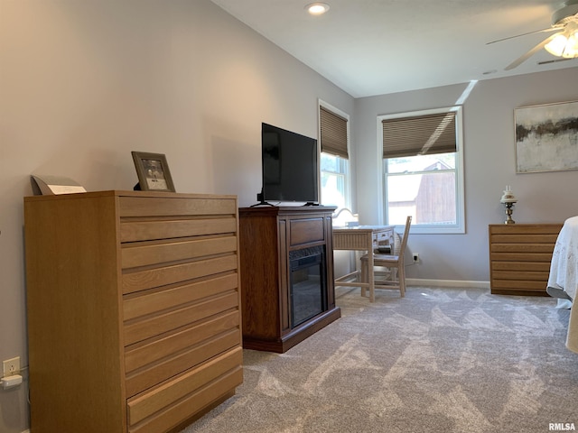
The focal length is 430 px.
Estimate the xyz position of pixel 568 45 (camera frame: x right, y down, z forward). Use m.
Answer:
(2.08, -1.27, 3.22)

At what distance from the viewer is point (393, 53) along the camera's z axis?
421 cm

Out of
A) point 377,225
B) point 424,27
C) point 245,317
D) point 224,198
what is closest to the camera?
point 224,198

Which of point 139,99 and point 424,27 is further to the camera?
point 424,27

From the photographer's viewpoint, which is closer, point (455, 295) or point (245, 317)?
point (245, 317)

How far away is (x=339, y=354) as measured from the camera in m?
2.82

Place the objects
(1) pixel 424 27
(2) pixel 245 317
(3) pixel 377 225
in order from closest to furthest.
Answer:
(2) pixel 245 317, (1) pixel 424 27, (3) pixel 377 225

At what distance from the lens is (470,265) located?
17.3ft

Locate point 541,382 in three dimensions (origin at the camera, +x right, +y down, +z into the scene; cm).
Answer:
(132, 87, 226)

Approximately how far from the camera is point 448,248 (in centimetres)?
536

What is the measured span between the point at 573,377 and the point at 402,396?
963 millimetres

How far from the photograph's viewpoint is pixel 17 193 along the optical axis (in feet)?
6.01

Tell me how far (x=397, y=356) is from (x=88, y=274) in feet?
6.36

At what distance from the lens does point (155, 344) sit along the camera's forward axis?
1.71 metres

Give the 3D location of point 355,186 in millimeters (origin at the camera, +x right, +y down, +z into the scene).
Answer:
(883, -403, 5766)

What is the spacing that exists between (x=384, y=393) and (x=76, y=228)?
5.37 feet

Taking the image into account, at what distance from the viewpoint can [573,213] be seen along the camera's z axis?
15.7 feet

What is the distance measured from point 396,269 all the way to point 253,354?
3.07m

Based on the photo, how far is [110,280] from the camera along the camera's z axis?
156 cm

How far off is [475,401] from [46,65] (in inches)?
99.6

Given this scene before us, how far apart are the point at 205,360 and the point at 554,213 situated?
14.7ft

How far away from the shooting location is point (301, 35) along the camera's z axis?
370 cm

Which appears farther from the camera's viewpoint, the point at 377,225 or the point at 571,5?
the point at 377,225
